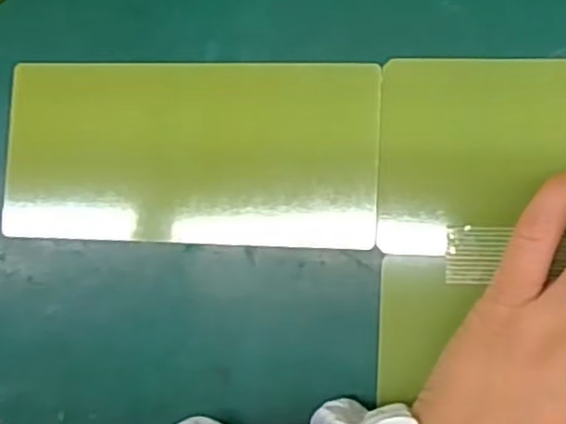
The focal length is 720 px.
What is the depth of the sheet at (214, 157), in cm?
26.2
